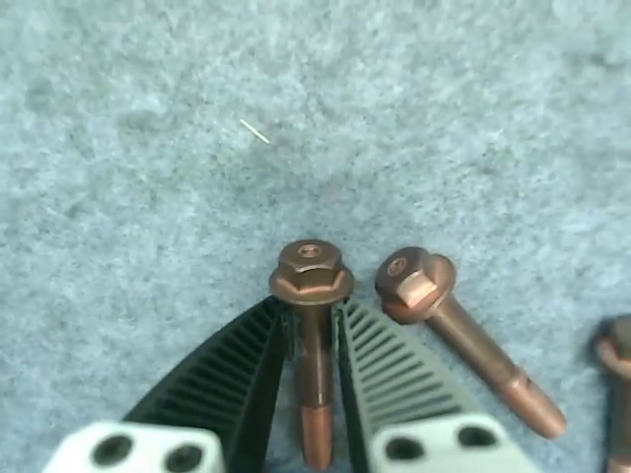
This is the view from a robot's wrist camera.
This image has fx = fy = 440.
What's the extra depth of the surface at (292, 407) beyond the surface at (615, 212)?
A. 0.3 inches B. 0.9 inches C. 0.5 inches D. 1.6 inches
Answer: B
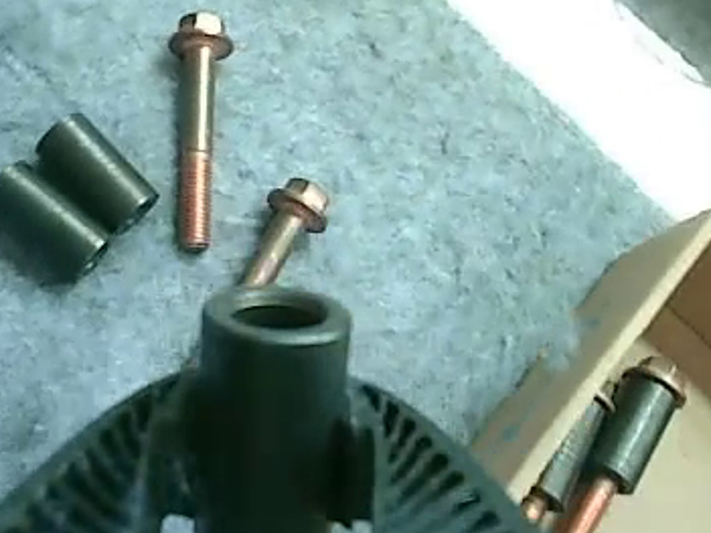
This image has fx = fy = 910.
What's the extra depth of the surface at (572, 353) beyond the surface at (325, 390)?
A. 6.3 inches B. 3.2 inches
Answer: A
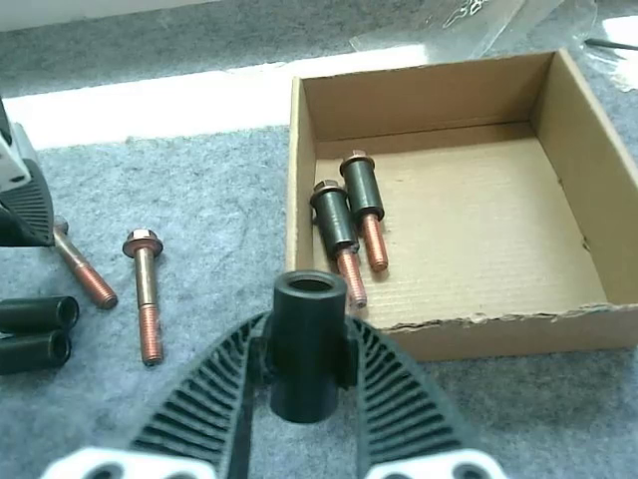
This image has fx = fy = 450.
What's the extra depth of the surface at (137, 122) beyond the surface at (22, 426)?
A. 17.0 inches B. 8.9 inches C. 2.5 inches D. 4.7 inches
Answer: D
